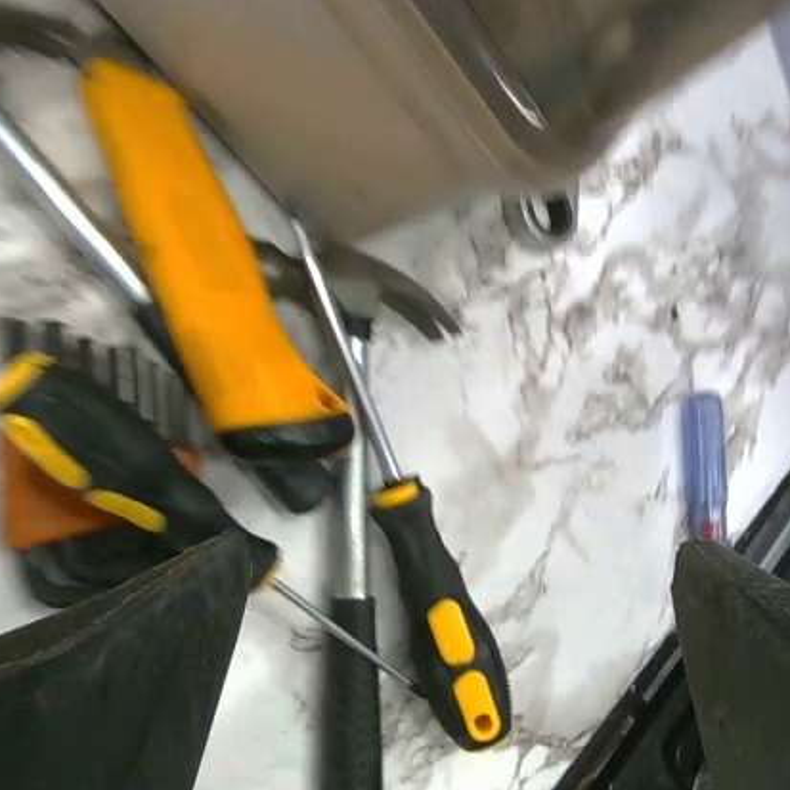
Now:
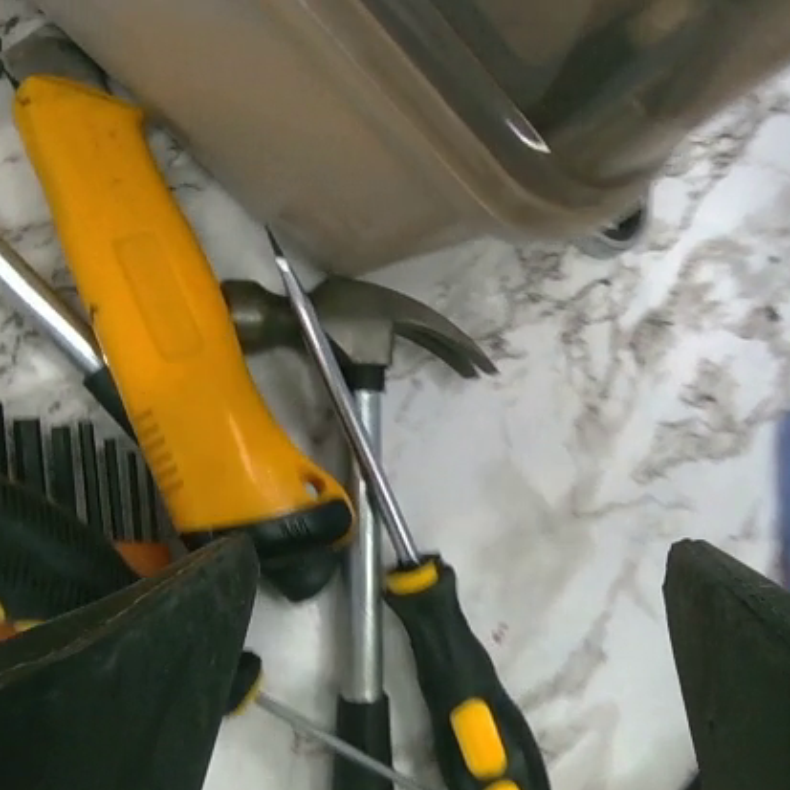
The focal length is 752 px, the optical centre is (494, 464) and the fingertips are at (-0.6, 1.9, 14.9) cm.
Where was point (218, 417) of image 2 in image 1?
[251, 341]
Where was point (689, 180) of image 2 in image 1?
[606, 199]
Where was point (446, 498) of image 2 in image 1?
[416, 440]
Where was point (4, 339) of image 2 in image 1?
[63, 274]
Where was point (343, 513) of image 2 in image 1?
[348, 425]
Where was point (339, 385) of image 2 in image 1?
[339, 330]
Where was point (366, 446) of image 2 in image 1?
[359, 383]
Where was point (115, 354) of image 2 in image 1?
[166, 286]
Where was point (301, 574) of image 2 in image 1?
[303, 489]
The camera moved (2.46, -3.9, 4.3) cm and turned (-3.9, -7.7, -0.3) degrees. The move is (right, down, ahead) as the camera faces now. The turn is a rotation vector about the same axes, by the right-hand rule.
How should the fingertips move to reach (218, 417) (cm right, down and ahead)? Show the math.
Same point in image 1: (251, 341)
Lens distortion: small
Without the rotation = (251, 341) rotated by (3.9, 7.7, 0.3) degrees = (357, 292)
Disparity in x = 357 - 218 = 139 px
Pixels from centre = 357 - 494 = -137 px
Depth = (focal length * move right - pixels from centre * move ahead) / disparity = (752 * 2.46 - (-137) * 4.3) / 139 = (1849.92 - (-589.1)) / 139 = 2439.02 / 139 = 17.5 cm
Right of the camera = (x - centre x) * depth / focal length = (218 - 494) * 17.5 / 752 = -6.4 cm
Down from the camera = (y - centre y) * depth / focal length = (417 - 464) * 17.5 / 752 = -1.1 cm
From the fingertips = (right, down, depth) - fingertips = (-6.4, -1.1, 17.5) - (-0.6, 1.9, 14.9) = (-5.8, -3.0, 2.6) cm
Between the fingers? no
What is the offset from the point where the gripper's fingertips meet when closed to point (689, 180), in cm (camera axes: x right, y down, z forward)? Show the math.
Same point in image 1: (606, 199)
Lens distortion: small
Without the rotation = (606, 199) rotated by (3.9, 7.7, 0.3) degrees = (718, 132)
Disparity in y = 132 - 180 = -48 px
Pixels from centre = 132 - 464 = -332 px
Depth = (focal length * move down - pixels from centre * move ahead) / disparity = (752 * (-3.9) - (-332) * 4.3) / (-48) = (-2932.8 - (-1427.6)) / (-48) = -1505.2 / (-48) = 31.4 cm
Right of the camera = (x - centre x) * depth / focal length = (689 - 494) * 31.4 / 752 = 8.1 cm
Down from the camera = (y - centre y) * depth / focal length = (180 - 464) * 31.4 / 752 = -11.9 cm
From the fingertips = (right, down, depth) - fingertips = (8.1, -11.9, 31.4) - (-0.6, 1.9, 14.9) = (8.7, -13.8, 16.5) cm
Between the fingers? no
